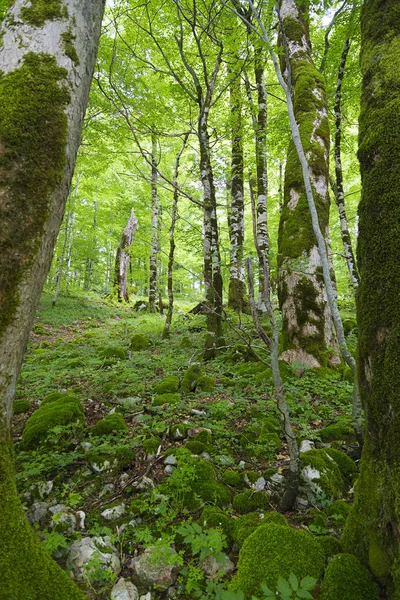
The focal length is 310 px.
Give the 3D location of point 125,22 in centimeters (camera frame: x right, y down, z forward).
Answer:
(-242, -900, 1021)

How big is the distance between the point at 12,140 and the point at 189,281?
20890 mm

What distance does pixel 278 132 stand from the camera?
31.0 feet

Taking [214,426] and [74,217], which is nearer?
[214,426]

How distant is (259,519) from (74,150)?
2971 millimetres

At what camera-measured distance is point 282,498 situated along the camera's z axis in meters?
2.38

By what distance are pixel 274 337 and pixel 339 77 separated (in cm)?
559

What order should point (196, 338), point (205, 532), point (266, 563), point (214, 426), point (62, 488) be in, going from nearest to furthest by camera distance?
point (266, 563) < point (205, 532) < point (62, 488) < point (214, 426) < point (196, 338)

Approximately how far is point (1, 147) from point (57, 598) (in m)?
2.43

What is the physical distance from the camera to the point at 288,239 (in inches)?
227

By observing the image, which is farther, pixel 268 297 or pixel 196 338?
pixel 196 338

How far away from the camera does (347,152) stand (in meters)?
11.0

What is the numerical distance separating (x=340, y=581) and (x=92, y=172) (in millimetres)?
15041

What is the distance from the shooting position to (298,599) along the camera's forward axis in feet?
4.67

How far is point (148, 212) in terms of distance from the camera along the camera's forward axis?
18.5m

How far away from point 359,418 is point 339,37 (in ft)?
27.2

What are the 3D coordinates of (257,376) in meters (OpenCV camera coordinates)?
(0.90, 1.19, 4.91)

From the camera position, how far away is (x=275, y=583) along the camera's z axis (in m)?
1.62

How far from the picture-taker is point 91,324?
12.3m

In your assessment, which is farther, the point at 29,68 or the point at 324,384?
the point at 324,384

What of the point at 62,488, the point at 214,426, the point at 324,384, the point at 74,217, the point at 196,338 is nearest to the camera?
the point at 62,488

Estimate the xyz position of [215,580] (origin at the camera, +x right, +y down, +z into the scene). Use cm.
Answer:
(9, 162, 182)

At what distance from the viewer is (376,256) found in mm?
1626
